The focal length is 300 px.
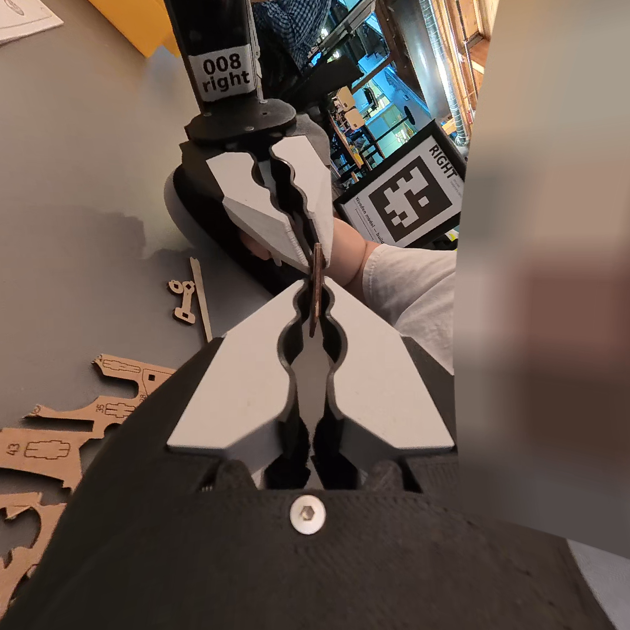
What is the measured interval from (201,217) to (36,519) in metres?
0.218

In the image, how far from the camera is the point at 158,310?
18.1 centimetres

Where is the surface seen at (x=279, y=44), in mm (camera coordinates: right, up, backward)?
(-182, 1418, -1519)

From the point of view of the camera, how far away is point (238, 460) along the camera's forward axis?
0.215 feet

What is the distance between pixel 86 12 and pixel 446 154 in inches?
26.07

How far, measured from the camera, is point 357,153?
14.860 ft

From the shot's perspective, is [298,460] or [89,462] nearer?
[89,462]

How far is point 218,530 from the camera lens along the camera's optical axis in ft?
0.163

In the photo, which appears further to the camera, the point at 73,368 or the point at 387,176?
the point at 387,176

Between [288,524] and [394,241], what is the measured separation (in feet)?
2.445

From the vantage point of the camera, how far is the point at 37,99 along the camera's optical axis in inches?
7.07

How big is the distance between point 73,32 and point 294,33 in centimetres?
177.1

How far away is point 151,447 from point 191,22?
21.6cm

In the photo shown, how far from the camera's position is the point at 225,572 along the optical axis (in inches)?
1.79

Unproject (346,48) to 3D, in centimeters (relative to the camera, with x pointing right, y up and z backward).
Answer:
(53.4, 444.6, -482.2)

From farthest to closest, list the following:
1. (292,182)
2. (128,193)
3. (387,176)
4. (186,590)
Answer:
(387,176), (128,193), (292,182), (186,590)

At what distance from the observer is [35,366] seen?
120 mm

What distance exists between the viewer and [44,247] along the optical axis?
5.64 inches

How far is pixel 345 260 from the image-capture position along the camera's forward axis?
423 millimetres

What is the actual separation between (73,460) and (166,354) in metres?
0.067

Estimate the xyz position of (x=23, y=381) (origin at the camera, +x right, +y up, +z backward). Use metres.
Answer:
(-0.110, -0.025, -0.114)

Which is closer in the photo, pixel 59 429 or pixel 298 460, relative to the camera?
pixel 59 429

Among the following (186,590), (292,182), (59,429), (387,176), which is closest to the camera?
(186,590)
